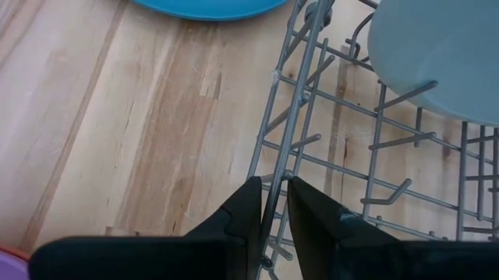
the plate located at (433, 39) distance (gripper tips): 5 in
